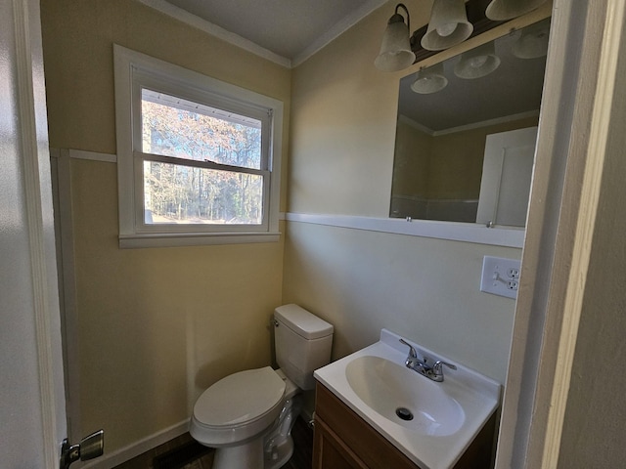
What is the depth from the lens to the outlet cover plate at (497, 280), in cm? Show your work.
Edges: (502, 257), (497, 295)
Actual size across the view ≈ 12.9 cm
Size in the image = sqrt((502 - 497)^2 + (295 - 257)^2) = 38 px
Focal length ≈ 250 px
Depth = focal length * actual size / size in the image = 250 * 12.9 / 38 = 84.9 cm
